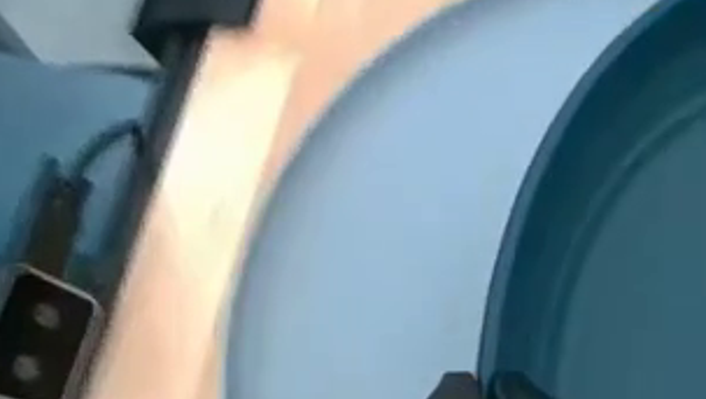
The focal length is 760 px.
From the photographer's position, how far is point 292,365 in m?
0.250

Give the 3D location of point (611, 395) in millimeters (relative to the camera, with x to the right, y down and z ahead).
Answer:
(44, 34, 124)

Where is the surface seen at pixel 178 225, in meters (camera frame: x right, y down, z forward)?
(-0.066, 0.010, 0.292)

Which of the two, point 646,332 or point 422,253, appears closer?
point 646,332

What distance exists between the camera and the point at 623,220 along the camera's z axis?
13.4 cm

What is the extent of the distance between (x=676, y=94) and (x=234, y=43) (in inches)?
8.56

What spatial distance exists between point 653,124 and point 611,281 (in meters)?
0.031

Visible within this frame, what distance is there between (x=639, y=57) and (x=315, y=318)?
15.1 centimetres

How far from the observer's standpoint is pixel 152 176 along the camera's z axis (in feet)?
1.008

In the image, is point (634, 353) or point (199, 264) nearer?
point (634, 353)

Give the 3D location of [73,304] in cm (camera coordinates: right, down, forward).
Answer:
(-9.5, 3.6, 26.3)

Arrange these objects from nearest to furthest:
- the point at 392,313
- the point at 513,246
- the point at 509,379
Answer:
the point at 509,379 → the point at 513,246 → the point at 392,313

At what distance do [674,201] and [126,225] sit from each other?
220 mm

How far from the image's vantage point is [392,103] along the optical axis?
0.282 meters

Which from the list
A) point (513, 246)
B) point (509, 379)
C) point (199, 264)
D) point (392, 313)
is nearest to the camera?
point (509, 379)

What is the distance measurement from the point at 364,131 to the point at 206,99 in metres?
0.073

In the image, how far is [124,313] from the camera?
0.282m

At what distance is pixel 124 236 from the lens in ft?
0.979

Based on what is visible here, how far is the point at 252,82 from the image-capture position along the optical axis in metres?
0.310

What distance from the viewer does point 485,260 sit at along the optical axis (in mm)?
243

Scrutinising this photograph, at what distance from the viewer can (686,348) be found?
5.03 inches

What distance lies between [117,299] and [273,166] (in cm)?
7.6

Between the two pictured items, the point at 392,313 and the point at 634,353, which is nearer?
the point at 634,353
